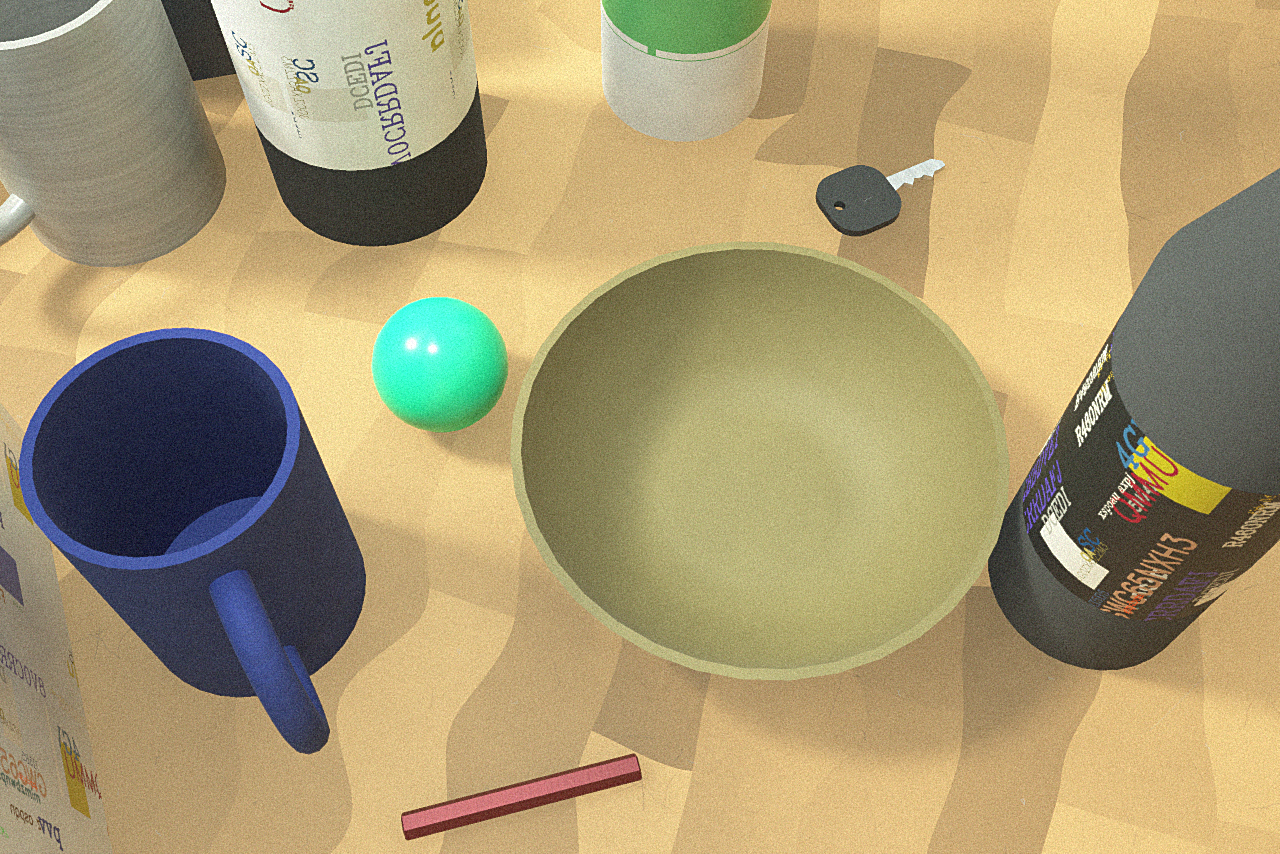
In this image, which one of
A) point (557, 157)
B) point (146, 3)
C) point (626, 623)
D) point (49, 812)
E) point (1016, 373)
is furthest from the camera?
point (557, 157)

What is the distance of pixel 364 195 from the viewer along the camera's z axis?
429mm

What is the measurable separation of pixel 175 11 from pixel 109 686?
0.779 feet

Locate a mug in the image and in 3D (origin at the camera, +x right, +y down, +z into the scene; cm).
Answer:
[178, 482], at (-13.3, 1.6, 37.8)

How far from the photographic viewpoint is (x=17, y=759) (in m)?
0.304

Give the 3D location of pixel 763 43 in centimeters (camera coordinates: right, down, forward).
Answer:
(4.4, -13.5, 46.1)

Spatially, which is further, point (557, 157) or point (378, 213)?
point (557, 157)

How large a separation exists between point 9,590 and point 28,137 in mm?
140

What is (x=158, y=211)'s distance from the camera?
434 millimetres

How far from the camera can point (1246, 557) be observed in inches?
12.32

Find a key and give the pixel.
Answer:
(868, 196)

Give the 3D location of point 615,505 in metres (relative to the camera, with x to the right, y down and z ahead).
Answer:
(-0.007, 0.024, 0.398)

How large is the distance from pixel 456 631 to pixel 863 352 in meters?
0.152

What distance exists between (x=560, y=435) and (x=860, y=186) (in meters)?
0.154

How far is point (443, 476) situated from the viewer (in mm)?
410

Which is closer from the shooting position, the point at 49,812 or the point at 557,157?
the point at 49,812

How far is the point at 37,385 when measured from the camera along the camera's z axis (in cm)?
42.4

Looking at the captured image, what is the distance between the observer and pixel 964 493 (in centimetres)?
37.8

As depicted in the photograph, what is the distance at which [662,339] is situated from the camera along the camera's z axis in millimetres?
413
